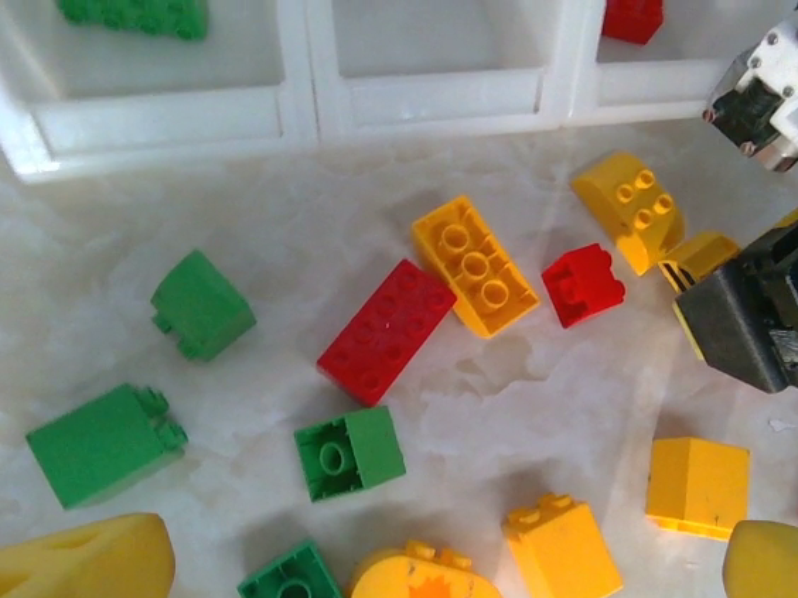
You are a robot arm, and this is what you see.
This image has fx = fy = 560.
As the camera sees it, on which side, right or left, is the yellow brick at 555,537 free to be touched without a sideways swipe also catching the green lego at 200,304?
A. left
B. right
Answer: B
Claim one: the yellow brick at 555,537 sits left of the green brick at 120,437. Claim two: the yellow brick at 555,537 sits right of the green brick at 120,437. Which claim is true, the second claim or the first claim?
A. the first claim
B. the second claim
Answer: B
